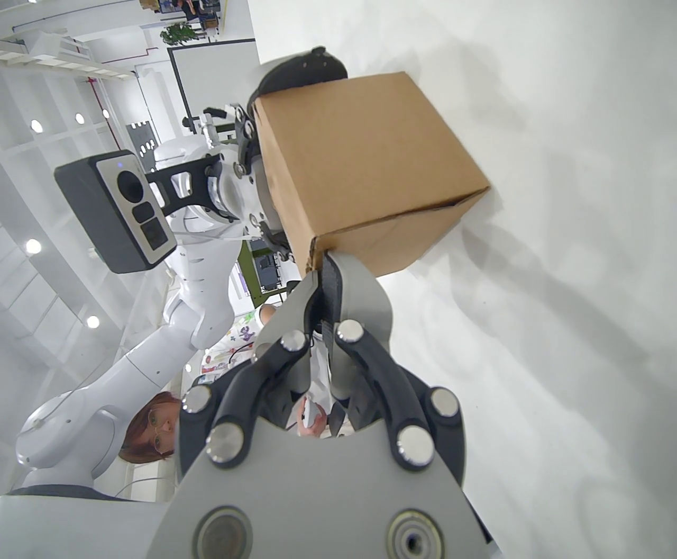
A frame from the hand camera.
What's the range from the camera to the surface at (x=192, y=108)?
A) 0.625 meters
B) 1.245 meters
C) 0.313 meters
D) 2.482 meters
B
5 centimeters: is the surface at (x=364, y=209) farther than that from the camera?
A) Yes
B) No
A
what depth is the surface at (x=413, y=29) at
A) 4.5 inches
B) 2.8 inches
A
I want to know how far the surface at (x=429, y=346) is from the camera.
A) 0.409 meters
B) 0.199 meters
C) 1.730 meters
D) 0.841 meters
B
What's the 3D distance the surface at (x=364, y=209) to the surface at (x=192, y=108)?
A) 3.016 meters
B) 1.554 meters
B
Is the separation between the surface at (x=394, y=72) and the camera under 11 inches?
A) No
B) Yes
B
